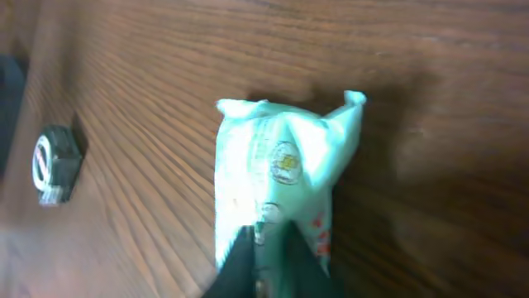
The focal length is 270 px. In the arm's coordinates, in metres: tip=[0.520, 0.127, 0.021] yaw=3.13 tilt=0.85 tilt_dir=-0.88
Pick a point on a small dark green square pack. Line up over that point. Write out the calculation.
Small dark green square pack: pixel (54, 161)
Where the gripper would land: (300, 237)
Offset right in the image ≈ -0.257 m
Offset up in the image ≈ 0.049 m
Image right, in the arm's axes = (cos(yaw), sin(yaw)) = (cos(3.13), sin(3.13)) = (-1.000, 0.012)
Image up, in the arm's axes = (-sin(yaw), cos(yaw)) = (-0.012, -1.000)
Move = offset right × image right + offset up × image up = -0.257 × (-1.000, 0.012) + 0.049 × (-0.012, -1.000) = (0.256, -0.052) m
Goal = tip + move = (0.520, 0.127) + (0.256, -0.052) = (0.776, 0.075) m
Distance to move = √(0.256² + (-0.052)²) = 0.261 m
Already lined up (within 0.02 m)? 0.261 ≥ 0.02, so no
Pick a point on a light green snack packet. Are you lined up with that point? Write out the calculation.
Light green snack packet: pixel (281, 169)
Where the gripper would land: (300, 237)
Offset right in the image ≈ 0.013 m, after correcting for the viewing angle (in raw pixels, the point is left of the landing spot)
Offset up in the image ≈ 0.026 m
Image right, in the arm's axes = (cos(yaw), sin(yaw)) = (cos(3.13), sin(3.13)) = (-1.000, 0.012)
Image up, in the arm's axes = (-sin(yaw), cos(yaw)) = (-0.012, -1.000)
Move = offset right × image right + offset up × image up = 0.013 × (-1.000, 0.012) + 0.026 × (-0.012, -1.000) = (-0.013, -0.026) m
Goal = tip + move = (0.520, 0.127) + (-0.013, -0.026) = (0.507, 0.101) m
Distance to move = √((-0.013)² + (-0.026)²) = 0.029 m
Lined up (within 0.02 m)? 0.029 ≥ 0.02, so no
